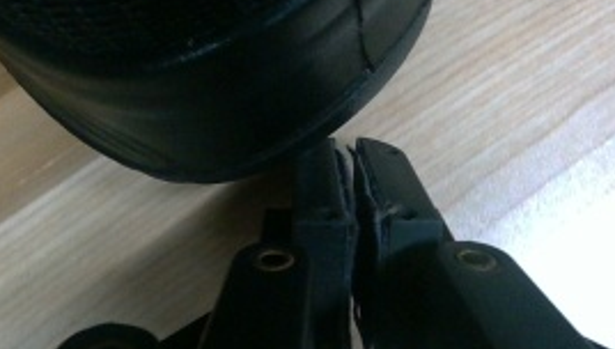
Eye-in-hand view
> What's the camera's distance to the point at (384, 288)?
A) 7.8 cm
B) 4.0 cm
A
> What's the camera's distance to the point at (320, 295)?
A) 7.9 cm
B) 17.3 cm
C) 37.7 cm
A
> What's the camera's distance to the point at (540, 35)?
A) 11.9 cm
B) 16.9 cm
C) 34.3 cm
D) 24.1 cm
A
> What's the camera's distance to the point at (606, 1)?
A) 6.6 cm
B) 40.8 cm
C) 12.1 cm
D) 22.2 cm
C
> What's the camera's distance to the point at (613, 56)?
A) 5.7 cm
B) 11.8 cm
B
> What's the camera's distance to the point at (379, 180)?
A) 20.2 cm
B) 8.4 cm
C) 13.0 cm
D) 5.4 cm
B
